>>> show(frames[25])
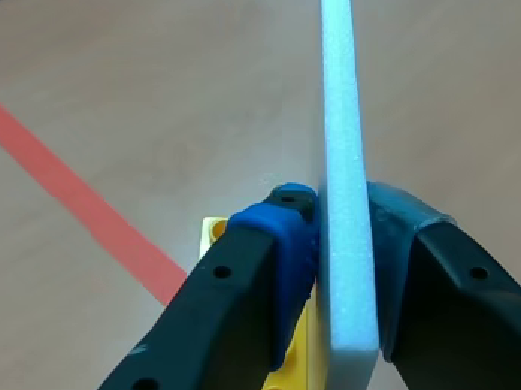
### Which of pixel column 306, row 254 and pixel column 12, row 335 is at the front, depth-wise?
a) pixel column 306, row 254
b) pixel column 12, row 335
a

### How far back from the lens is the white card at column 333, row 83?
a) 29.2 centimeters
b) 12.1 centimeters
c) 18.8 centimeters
b

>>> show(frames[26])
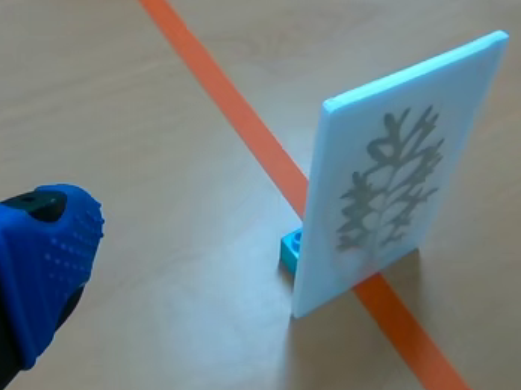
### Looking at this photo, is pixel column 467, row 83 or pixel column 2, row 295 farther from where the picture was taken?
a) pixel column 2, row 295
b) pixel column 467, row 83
b

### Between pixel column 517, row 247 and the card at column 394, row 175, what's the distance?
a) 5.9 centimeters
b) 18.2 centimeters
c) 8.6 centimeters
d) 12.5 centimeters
d

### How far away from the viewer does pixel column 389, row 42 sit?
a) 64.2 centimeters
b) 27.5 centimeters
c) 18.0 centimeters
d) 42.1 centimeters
d

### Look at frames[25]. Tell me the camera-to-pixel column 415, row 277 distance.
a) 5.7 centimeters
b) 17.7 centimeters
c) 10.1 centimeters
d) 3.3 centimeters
c

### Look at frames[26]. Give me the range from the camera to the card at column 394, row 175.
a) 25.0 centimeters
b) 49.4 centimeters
a

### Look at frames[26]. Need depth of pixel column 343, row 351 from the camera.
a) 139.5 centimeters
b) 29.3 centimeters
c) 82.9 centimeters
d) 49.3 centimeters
b

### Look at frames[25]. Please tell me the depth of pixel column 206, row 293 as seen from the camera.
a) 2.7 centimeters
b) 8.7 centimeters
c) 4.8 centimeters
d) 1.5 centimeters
b

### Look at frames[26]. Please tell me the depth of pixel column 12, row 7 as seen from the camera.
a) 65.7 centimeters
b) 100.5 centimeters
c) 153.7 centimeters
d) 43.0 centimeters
d

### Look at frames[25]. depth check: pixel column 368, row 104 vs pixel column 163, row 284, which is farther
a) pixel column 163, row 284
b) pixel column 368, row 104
b

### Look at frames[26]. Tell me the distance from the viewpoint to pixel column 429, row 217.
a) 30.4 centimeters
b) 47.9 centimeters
a

